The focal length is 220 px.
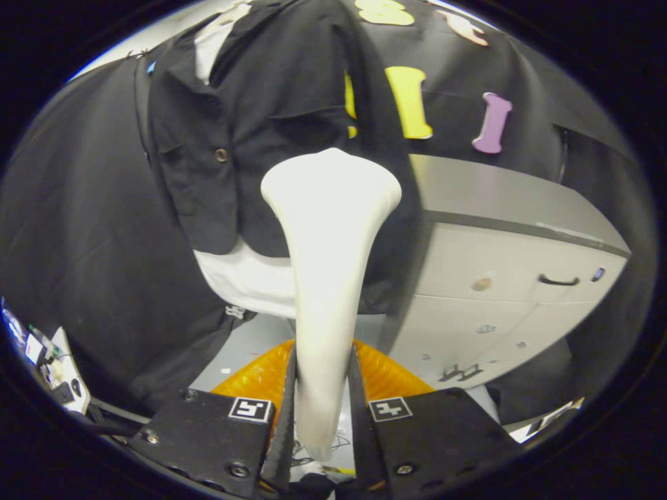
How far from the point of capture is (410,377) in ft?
0.29

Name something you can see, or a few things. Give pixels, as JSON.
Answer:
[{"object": "black jacket", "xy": [264, 118]}, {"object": "white shirt", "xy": [242, 274]}, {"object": "white garment steamer", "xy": [326, 229]}]

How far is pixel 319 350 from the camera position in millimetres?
107

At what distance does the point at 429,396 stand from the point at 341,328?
63 millimetres

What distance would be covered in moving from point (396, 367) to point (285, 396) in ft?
0.20

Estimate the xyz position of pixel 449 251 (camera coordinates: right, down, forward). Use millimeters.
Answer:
(94, 1, 165)

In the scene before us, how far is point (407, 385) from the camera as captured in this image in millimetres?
82

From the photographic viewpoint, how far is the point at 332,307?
115 millimetres

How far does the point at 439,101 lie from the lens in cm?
40.3

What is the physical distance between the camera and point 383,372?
9.6cm

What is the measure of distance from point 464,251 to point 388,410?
15.1cm

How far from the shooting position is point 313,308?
11.7cm

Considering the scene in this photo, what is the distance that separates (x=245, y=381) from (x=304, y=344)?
4.1 cm

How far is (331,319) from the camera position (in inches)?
4.47

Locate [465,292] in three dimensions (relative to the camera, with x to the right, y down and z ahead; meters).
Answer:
(0.132, 0.048, 0.193)
